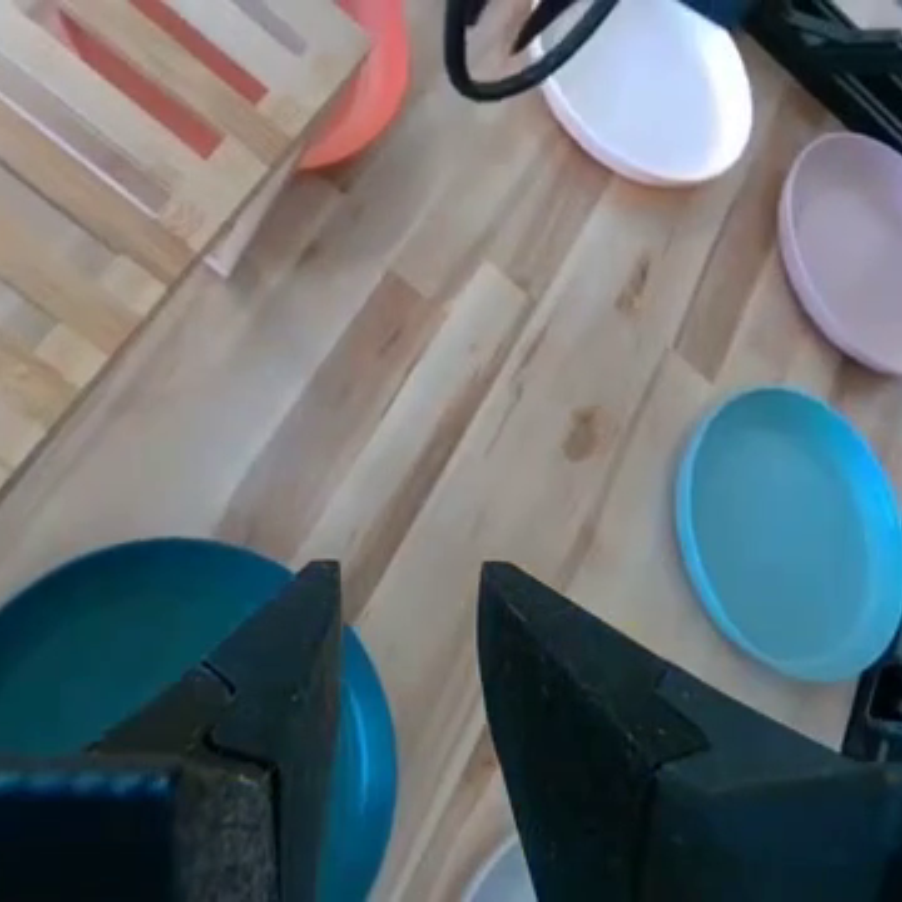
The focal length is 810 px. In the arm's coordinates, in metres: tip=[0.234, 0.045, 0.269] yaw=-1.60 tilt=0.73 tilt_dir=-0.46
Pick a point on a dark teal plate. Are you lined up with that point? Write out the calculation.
Dark teal plate: at (116, 677)
Where the gripper would land, going straight down: (147, 676)
Offset right in the image ≈ -0.015 m
Offset up in the image ≈ 0.000 m
Image right, in the arm's axes = (cos(yaw), sin(yaw)) = (cos(-1.60), sin(-1.60)) = (-0.029, -1.000)
Image up, in the arm's axes = (-sin(yaw), cos(yaw)) = (1.000, -0.029)
Move = offset right * image right + offset up * image up = -0.015 * (-0.029, -1.000) + 0.000 * (1.000, -0.029) = (0.000, 0.015) m
Target = tip + move = (0.234, 0.045) + (0.000, 0.015) = (0.234, 0.060) m
Distance to move = sqrt(0.000^2 + 0.015^2) = 0.015 m
Lined up (within 0.02 m)? 0.015 < 0.02, so yes
